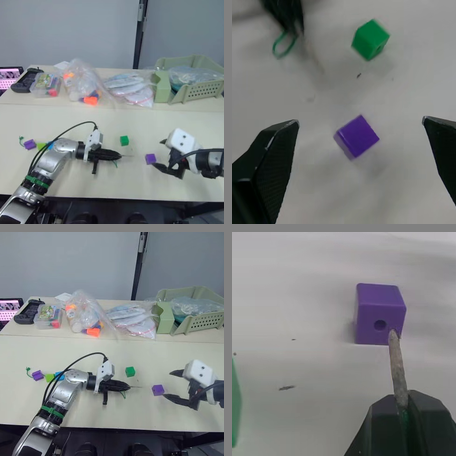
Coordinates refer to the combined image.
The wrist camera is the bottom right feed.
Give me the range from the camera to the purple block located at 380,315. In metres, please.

0.18

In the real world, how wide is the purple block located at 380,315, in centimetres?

3

